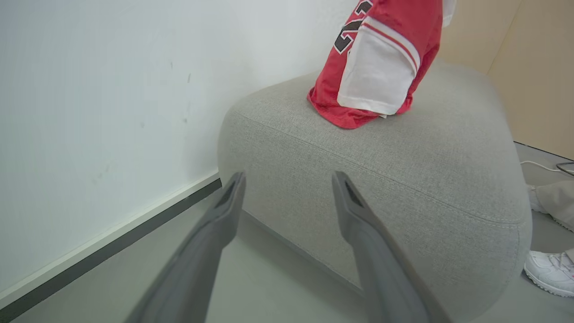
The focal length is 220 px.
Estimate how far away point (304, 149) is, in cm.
35.4
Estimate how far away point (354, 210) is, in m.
0.088
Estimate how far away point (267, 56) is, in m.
0.643
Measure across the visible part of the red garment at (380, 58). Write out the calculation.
Actual size: about 15.2 cm
Opposite edges: (338, 36), (421, 79)
Apparent size = sqrt((421 - 338)^2 + (79 - 36)^2) = 93 px
